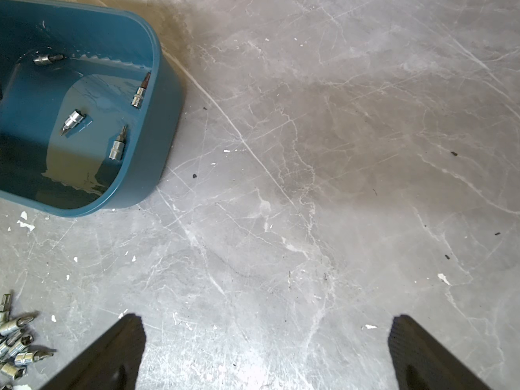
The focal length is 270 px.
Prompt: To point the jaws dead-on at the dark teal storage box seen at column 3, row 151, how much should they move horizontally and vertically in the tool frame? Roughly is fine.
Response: Left by 295 millimetres, then down by 23 millimetres.

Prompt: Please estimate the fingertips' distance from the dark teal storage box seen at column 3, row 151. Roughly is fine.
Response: Around 367 millimetres.

